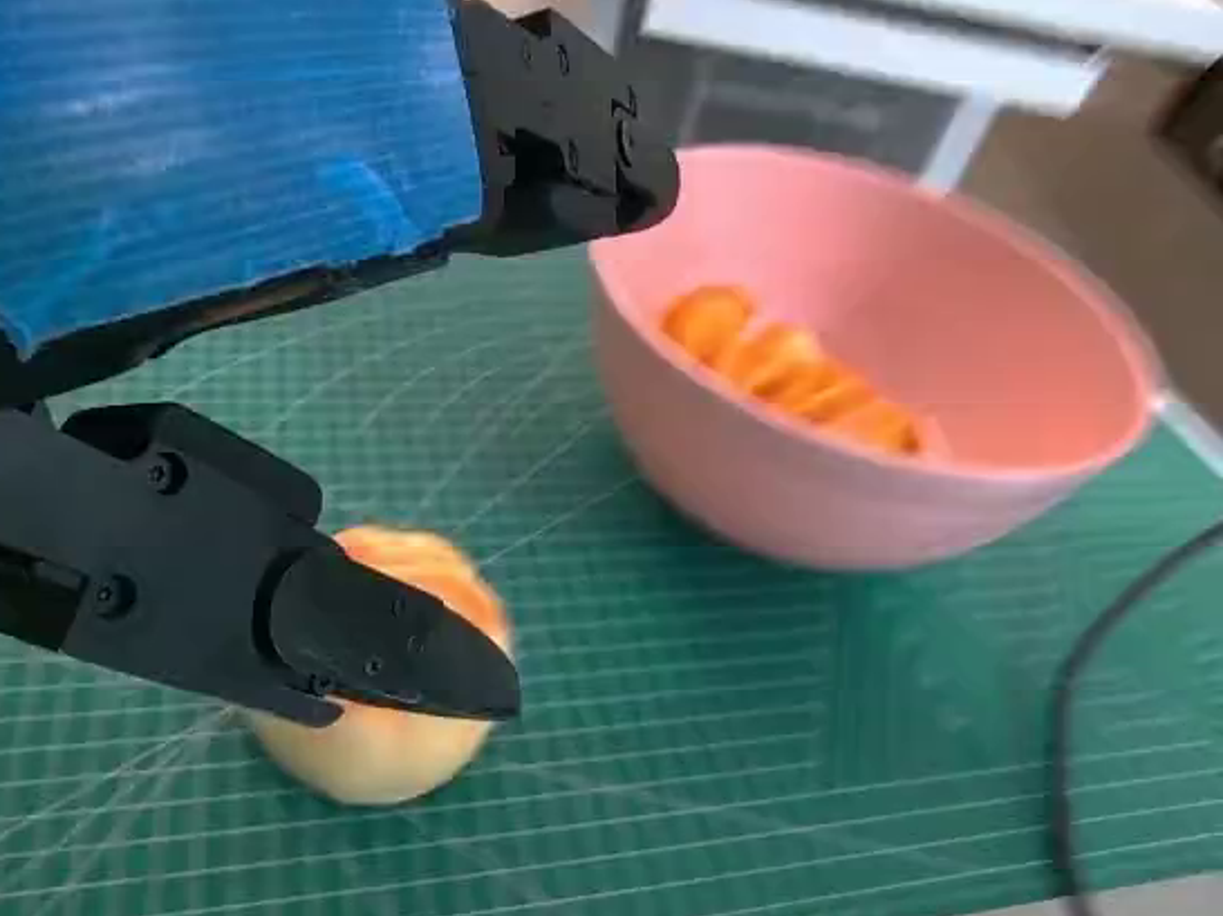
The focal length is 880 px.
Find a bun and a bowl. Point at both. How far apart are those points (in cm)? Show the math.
Bun: pixel (386, 755), depth ≈ 20.5 cm
Bowl: pixel (908, 487), depth ≈ 22.5 cm
Offset across the image ≈ 14.6 cm
Depth offset = 22.5 − 20.5 = 2.0 cm
Total distance = √(offset across the image² + depth offset²) = √(14.6² + 2.0²) = 14.7 cm
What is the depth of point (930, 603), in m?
0.322
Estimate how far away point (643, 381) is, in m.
0.253
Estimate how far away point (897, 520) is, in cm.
23.7
